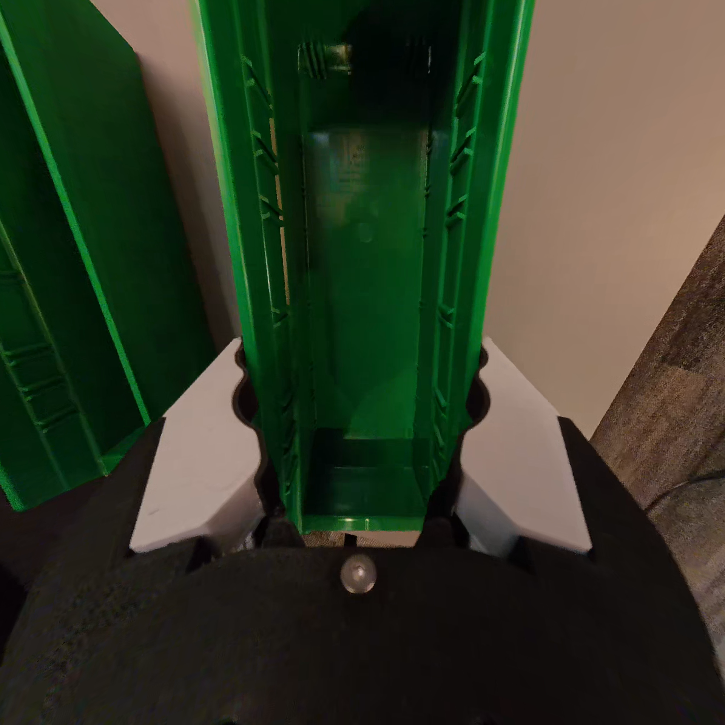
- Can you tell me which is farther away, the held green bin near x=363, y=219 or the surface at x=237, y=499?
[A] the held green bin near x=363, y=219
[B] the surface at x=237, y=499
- [A]
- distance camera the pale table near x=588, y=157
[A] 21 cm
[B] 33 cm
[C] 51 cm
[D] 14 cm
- [A]
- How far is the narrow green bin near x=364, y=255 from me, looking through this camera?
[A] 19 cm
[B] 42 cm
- [A]
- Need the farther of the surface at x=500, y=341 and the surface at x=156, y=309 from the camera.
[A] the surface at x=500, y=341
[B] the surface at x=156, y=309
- [A]
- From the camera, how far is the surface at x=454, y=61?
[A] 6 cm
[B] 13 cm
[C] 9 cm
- [B]
